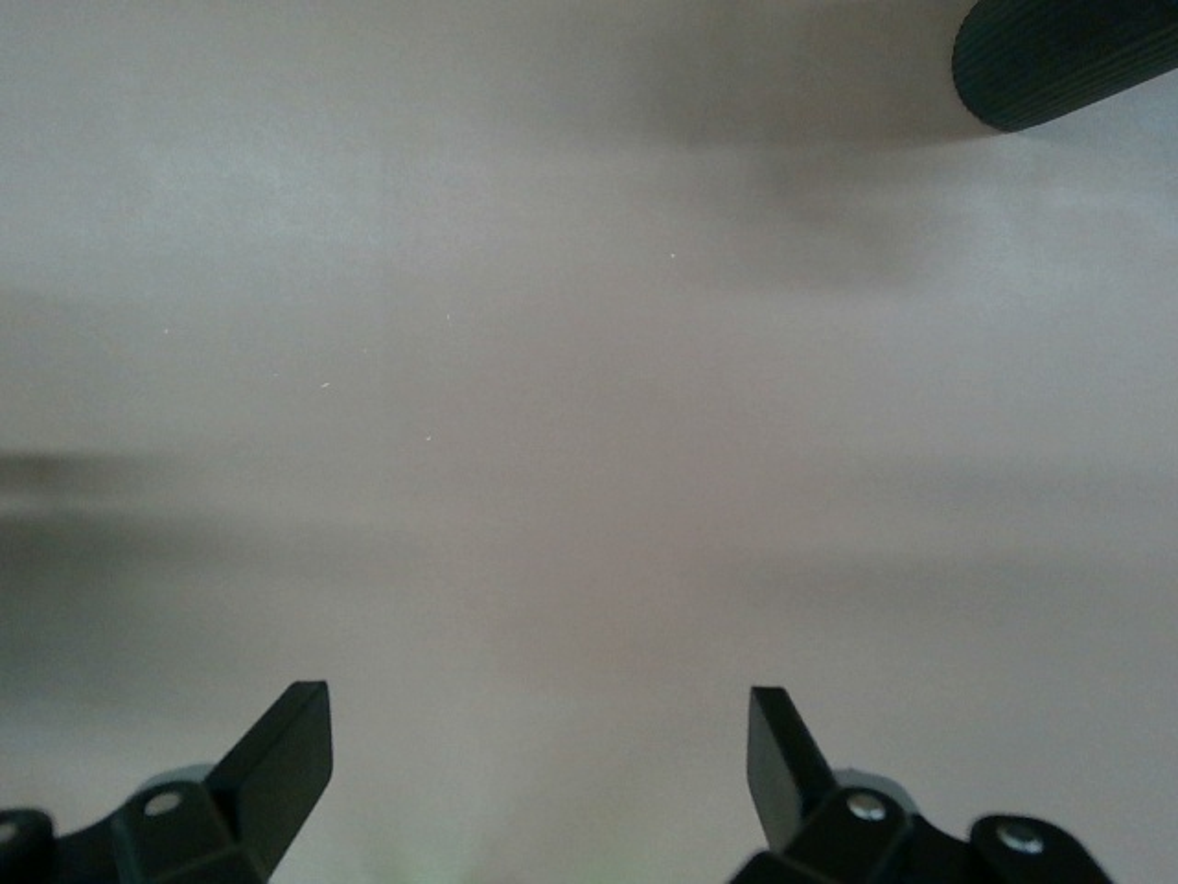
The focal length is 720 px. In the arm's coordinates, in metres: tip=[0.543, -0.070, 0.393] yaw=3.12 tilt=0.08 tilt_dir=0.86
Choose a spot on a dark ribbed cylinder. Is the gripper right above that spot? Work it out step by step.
Dark ribbed cylinder: at (1033, 59)
Spot straight below the gripper: (599, 432)
Offset right in the picture ≈ 0.244 m
Offset up in the picture ≈ 0.224 m
Picture right, in the arm's axes = (cos(yaw), sin(yaw)) = (cos(3.12), sin(3.12)) = (-1.000, 0.022)
Picture up, in the arm's axes = (-sin(yaw), cos(yaw)) = (-0.022, -1.000)
Move = offset right · picture right + offset up · picture up = 0.244 · (-1.000, 0.022) + 0.224 · (-0.022, -1.000) = (-0.249, -0.219) m
Target = tip + move = (0.543, -0.070) + (-0.249, -0.219) = (0.294, -0.289) m
Distance to move = √((-0.249)² + (-0.219)²) = 0.332 m
Lined up (within 0.02 m)? 0.332 ≥ 0.02, so no
